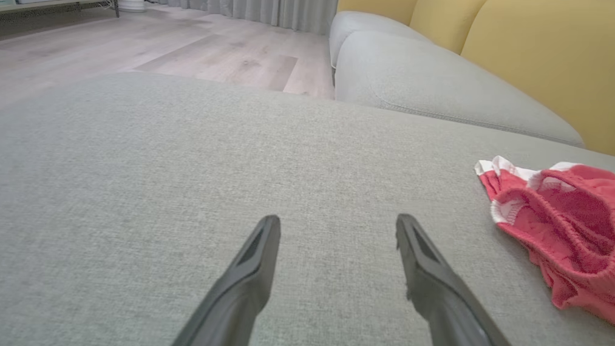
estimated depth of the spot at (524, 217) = 20 cm.
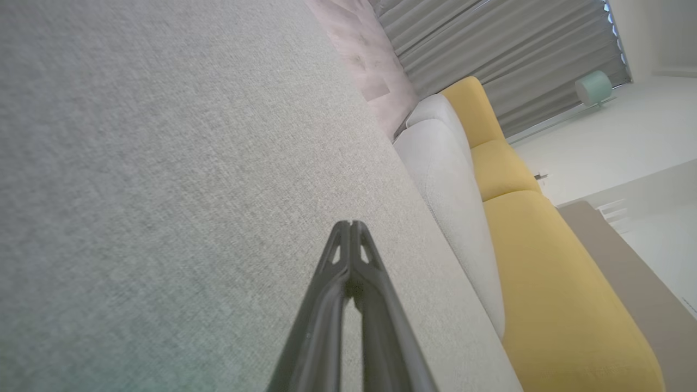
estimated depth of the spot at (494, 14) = 281 cm.
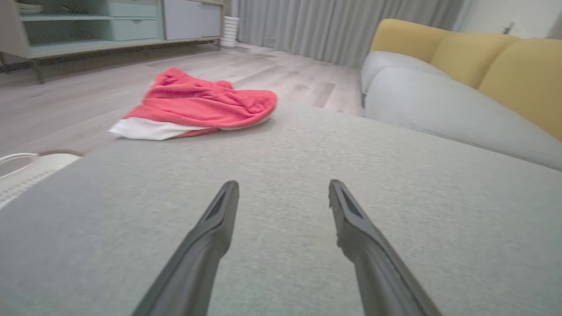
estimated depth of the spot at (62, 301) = 13 cm.
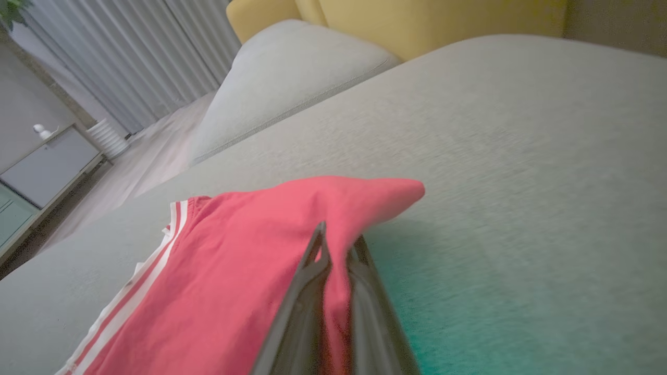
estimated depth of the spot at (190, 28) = 286 cm.
